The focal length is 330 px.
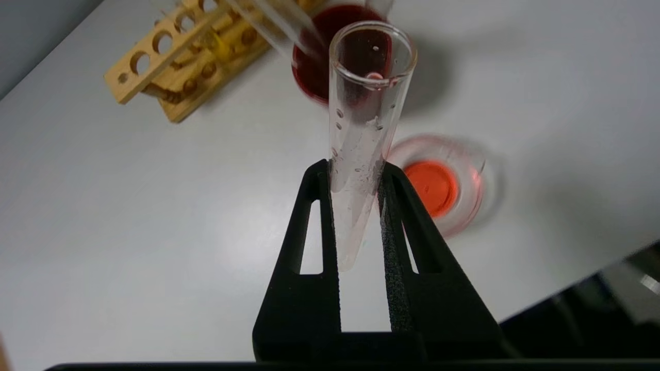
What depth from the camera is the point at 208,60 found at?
0.376 metres

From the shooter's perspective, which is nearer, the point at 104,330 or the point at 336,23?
the point at 336,23

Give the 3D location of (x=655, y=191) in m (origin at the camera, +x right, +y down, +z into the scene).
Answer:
(0.263, 0.007, 0.264)

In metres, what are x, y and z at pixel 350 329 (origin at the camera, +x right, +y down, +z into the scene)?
(0.024, 0.145, 0.328)

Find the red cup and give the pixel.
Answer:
(319,56)

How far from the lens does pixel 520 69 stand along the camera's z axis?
0.298 m

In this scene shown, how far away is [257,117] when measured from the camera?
1.217ft

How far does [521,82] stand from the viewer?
0.974 feet

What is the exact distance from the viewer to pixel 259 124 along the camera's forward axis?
1.212 feet

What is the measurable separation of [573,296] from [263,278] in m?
0.286

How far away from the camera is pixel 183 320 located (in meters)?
0.382

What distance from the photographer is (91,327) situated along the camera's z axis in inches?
16.57

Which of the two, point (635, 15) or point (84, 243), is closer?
point (635, 15)

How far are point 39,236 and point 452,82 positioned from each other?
1.855ft

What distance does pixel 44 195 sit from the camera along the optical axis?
46.0 cm

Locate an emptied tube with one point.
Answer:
(360, 154)

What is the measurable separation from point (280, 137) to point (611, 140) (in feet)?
0.987

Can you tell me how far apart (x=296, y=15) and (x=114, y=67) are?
0.663 feet

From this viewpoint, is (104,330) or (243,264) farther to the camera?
(104,330)
